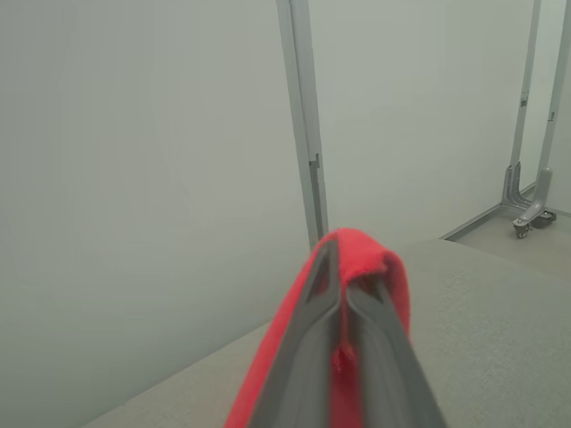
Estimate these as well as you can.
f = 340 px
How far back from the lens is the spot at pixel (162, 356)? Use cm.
~73.9 cm

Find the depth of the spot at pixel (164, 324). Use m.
~0.721 m

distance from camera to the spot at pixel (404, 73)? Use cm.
~84.8 cm

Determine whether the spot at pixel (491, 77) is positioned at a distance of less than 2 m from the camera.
yep

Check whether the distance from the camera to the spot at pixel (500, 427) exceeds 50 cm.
nope

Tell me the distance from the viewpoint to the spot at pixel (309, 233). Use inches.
~33.5 in

